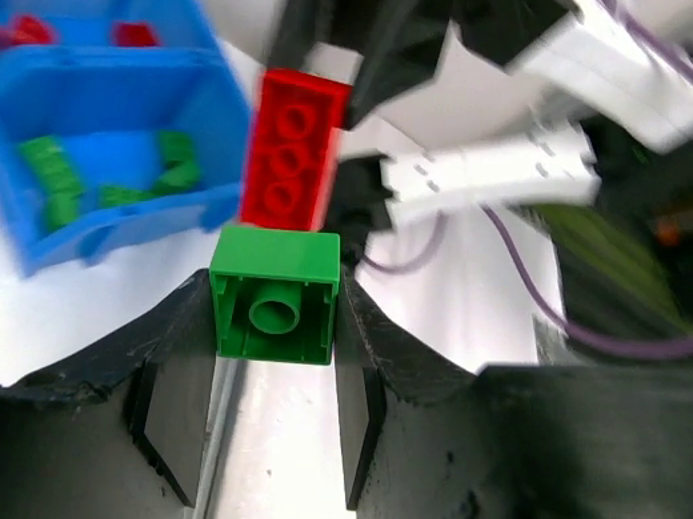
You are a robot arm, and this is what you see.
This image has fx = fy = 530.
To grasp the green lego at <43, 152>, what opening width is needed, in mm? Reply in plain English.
The true width of the green lego at <43, 152> is 33 mm.
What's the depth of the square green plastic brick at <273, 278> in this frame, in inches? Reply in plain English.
The distance from the camera to the square green plastic brick at <273, 278> is 4.9 in.
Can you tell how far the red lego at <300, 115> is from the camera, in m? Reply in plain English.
The red lego at <300, 115> is at a depth of 0.201 m.
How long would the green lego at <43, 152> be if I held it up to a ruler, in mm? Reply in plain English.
At its longest, the green lego at <43, 152> measures roughly 63 mm.
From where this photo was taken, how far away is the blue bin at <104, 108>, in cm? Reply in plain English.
The blue bin at <104, 108> appears at a camera distance of 51.0 cm.
